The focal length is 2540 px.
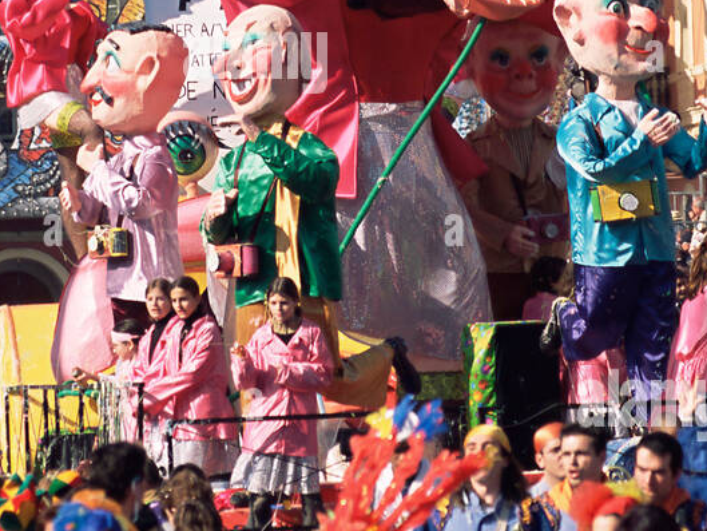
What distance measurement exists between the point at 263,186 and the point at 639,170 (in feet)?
6.12

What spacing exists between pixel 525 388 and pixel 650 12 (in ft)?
6.74

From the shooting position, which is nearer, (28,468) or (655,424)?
(655,424)

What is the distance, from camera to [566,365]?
41.8 ft

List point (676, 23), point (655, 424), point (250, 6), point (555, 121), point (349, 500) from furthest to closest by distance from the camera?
1. point (676, 23)
2. point (555, 121)
3. point (250, 6)
4. point (655, 424)
5. point (349, 500)

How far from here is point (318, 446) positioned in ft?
40.8

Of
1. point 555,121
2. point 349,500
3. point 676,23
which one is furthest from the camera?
point 676,23

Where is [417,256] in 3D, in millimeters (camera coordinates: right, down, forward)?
(350, -52, 13926)

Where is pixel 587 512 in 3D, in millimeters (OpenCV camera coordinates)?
(695, 734, 7637)

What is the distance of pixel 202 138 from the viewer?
14935 mm

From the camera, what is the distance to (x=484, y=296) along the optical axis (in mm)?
14204

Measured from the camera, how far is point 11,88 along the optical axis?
17412mm

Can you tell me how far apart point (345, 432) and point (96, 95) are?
15.8 feet

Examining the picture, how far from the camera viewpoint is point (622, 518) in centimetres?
650

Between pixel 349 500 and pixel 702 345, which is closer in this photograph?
pixel 349 500

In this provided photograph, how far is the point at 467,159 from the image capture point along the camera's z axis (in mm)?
14549

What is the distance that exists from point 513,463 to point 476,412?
437 centimetres

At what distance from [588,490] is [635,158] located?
14.1 feet

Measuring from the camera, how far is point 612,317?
12.3 metres

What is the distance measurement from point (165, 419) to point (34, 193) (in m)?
42.3

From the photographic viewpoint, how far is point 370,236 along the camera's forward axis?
545 inches

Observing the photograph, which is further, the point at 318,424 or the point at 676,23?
the point at 676,23

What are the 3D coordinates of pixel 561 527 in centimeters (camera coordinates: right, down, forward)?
(71, 90, 879)
